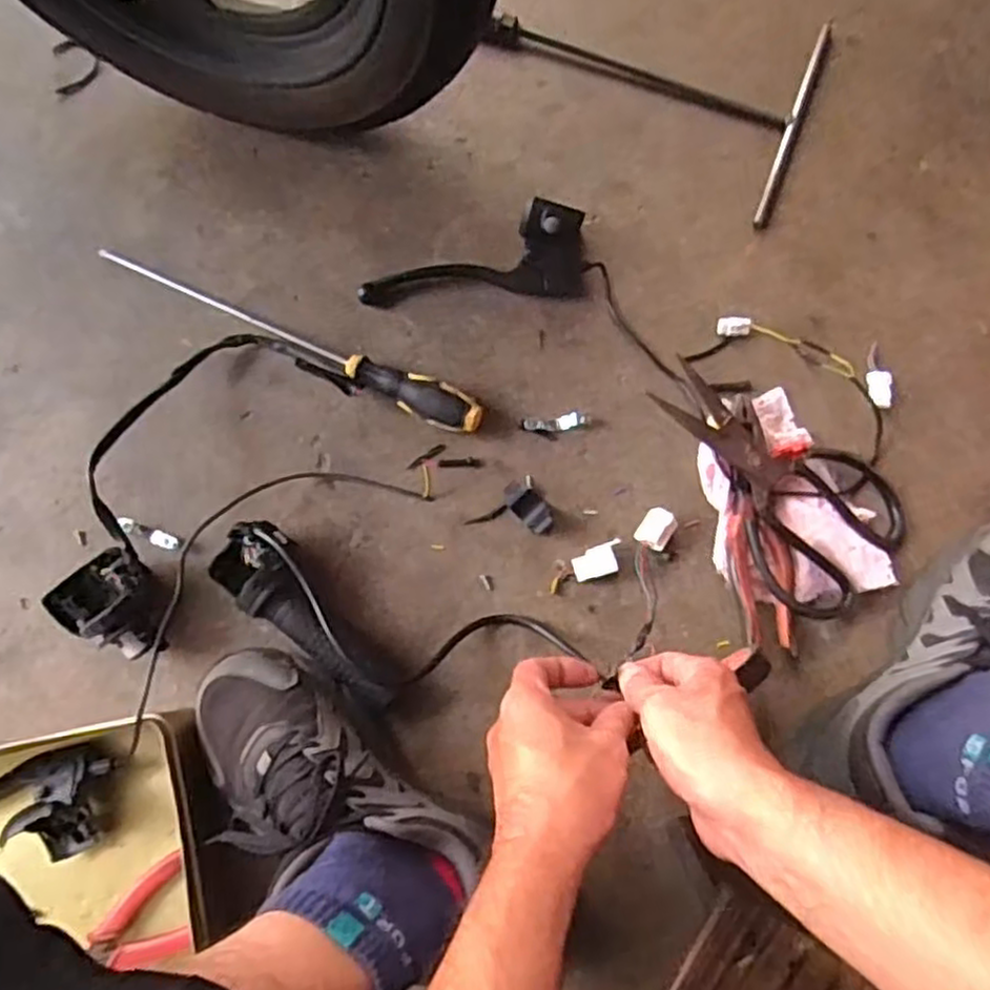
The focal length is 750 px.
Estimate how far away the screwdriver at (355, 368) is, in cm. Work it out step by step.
Opposite edges: (108, 250), (476, 432)
Physical size across the view ≈ 32.7 cm
Size in pixels = √((476 − 108)² + (432 − 250)²) = 411 px
Depth = focal length × physical size ÷ size in pixels = 750 × 32.7 ÷ 411 = 59.7 cm
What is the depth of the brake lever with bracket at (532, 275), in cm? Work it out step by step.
Opposite edges: (358, 288), (583, 278)
Physical size across the view ≈ 17.8 cm
Size in pixels = √((583 − 358)² + (288 − 278)²) = 225 px
Depth = focal length × physical size ÷ size in pixels = 750 × 17.8 ÷ 225 = 59.3 cm
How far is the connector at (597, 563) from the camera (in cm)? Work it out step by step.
Opposite edges: (571, 560), (619, 543)
Physical size across the view ≈ 3.9 cm
Size in pixels = √((619 − 571)² + (560 − 543)²) = 51 px
Depth = focal length × physical size ÷ size in pixels = 750 × 3.9 ÷ 51 = 57.4 cm
